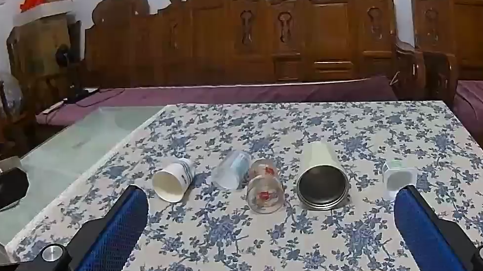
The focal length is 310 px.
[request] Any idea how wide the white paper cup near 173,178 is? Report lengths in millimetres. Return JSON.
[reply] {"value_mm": 67}
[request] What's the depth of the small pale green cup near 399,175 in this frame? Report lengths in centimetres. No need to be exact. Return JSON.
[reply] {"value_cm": 50}
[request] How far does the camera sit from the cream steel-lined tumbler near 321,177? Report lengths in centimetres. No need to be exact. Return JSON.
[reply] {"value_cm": 52}
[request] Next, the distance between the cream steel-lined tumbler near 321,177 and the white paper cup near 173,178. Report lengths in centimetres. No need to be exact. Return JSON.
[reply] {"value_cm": 28}
